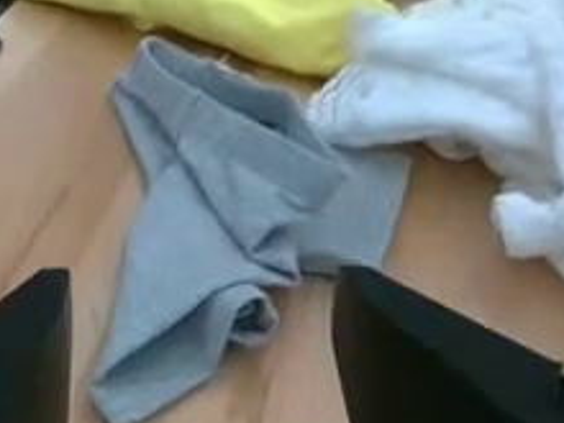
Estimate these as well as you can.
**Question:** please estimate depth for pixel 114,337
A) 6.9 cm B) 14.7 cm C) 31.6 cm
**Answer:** C

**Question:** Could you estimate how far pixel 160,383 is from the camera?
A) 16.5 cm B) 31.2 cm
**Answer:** B

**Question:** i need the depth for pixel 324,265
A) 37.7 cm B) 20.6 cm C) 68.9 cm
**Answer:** A

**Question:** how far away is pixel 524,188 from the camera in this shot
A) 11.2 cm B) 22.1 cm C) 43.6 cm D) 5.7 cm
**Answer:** C

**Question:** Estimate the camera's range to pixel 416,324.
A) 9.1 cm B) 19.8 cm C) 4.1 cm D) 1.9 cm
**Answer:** A

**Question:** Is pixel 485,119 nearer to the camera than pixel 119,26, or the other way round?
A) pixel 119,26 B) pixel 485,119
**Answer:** B

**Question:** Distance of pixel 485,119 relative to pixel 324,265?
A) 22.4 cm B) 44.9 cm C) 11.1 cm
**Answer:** C

